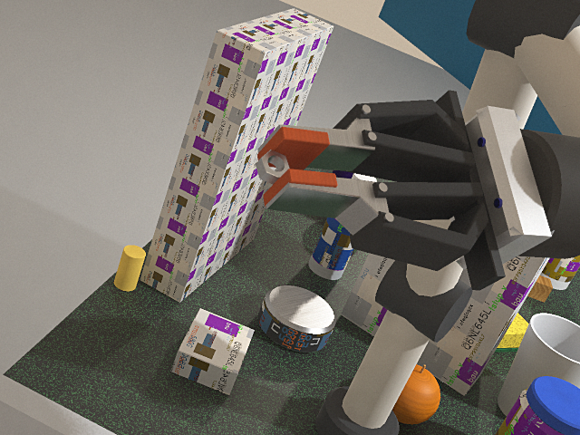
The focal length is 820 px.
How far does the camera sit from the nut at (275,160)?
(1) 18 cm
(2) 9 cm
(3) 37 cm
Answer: (3)
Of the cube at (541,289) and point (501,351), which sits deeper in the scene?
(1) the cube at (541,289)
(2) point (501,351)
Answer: (1)
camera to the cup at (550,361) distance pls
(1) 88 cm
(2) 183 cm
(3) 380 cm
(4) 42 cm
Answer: (1)
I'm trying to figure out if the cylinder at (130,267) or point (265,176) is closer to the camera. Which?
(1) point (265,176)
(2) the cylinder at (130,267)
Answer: (1)
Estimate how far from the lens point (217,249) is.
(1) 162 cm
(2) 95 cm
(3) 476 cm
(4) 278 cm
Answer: (2)
